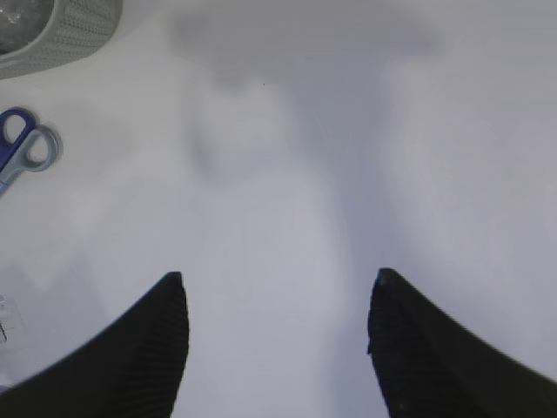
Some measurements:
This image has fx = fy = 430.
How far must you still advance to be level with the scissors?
About 0.215 m.
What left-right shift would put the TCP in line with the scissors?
Left: 0.195 m.
